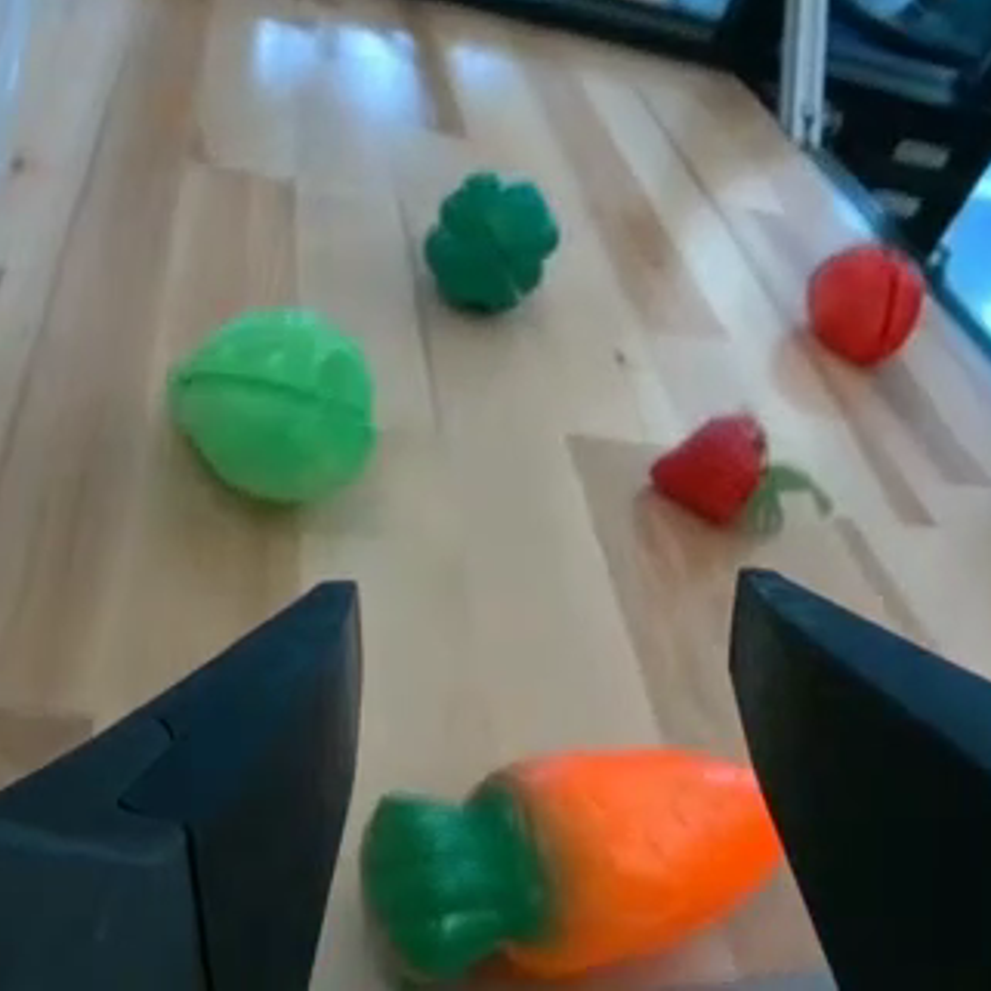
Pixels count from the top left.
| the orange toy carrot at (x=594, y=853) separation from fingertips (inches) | 3.5 |
